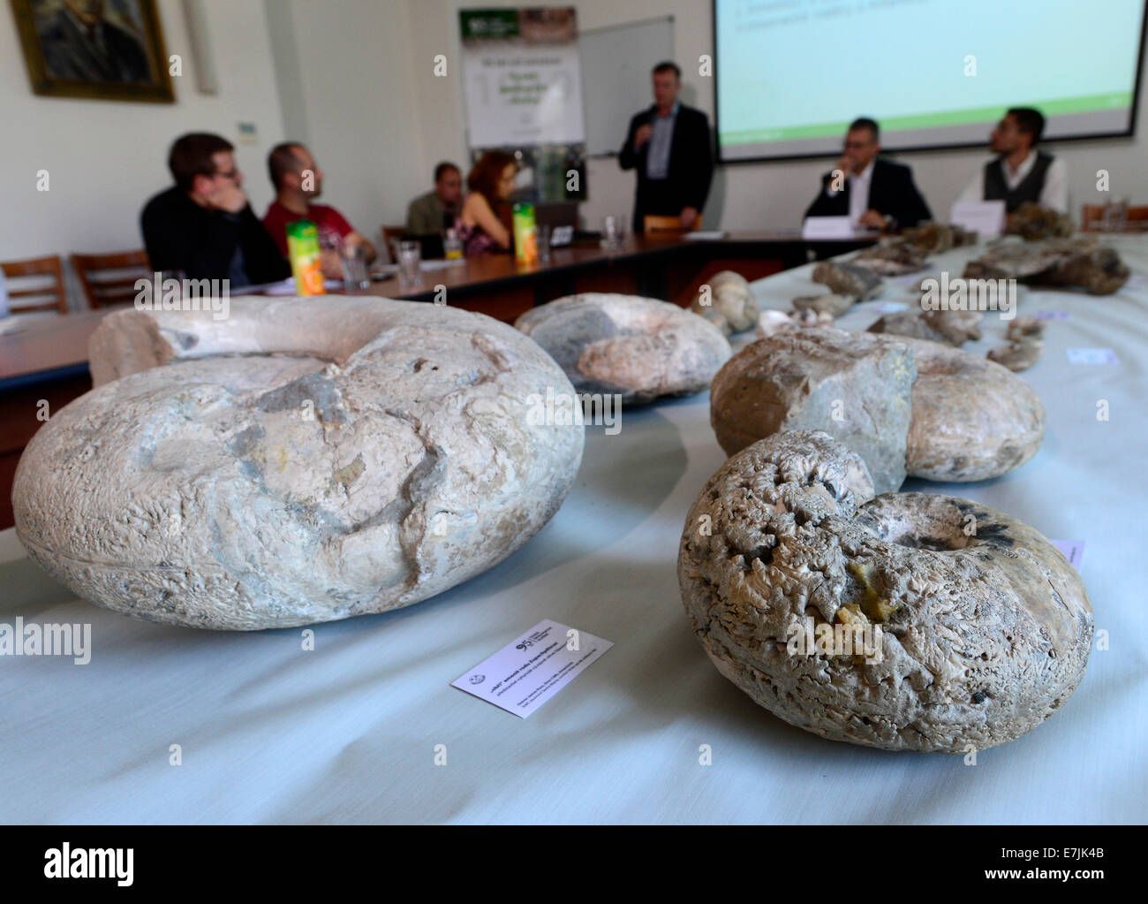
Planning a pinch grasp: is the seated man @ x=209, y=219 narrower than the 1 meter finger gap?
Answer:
Yep.
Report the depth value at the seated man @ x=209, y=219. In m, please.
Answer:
Approx. 3.73 meters.
